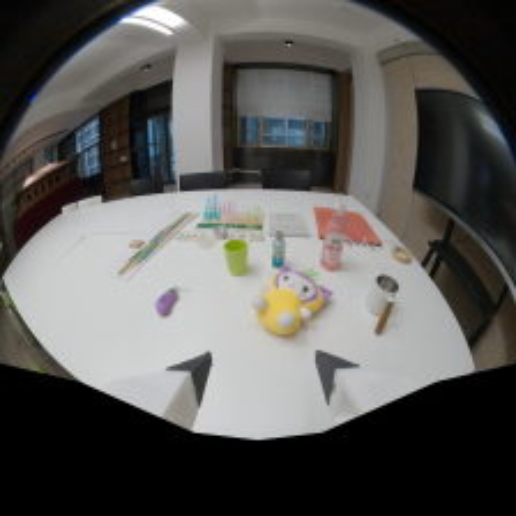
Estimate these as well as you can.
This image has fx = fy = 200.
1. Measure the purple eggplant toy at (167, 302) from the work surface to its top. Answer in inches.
1.2 inches
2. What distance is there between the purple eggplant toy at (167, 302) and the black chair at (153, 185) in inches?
78.2 inches
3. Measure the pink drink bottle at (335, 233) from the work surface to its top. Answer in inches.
8.1 inches
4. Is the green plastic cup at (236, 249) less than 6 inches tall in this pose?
yes
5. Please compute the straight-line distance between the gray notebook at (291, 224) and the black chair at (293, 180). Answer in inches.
43.6 inches
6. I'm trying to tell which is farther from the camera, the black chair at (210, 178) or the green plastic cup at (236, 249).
the black chair
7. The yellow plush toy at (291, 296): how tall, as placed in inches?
3.4 inches
